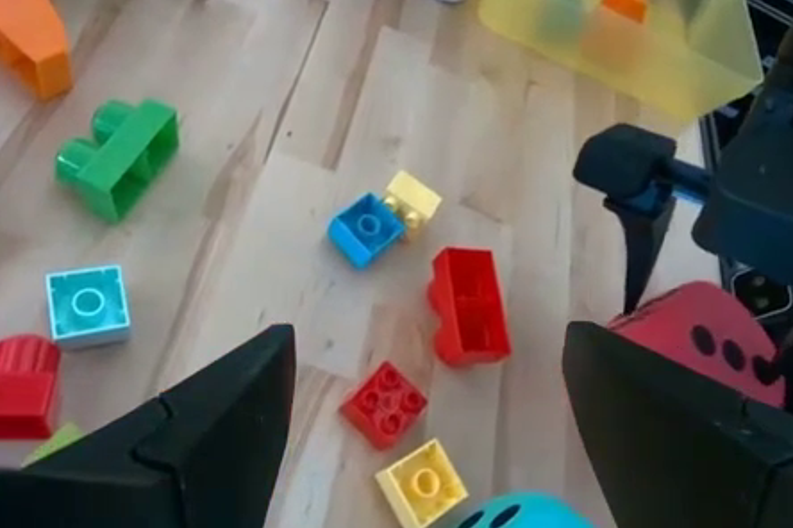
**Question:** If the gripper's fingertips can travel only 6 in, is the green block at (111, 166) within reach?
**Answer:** Nope

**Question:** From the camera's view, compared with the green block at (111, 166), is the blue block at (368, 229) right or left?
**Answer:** Right

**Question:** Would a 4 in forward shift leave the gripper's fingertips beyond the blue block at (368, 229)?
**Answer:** Nope

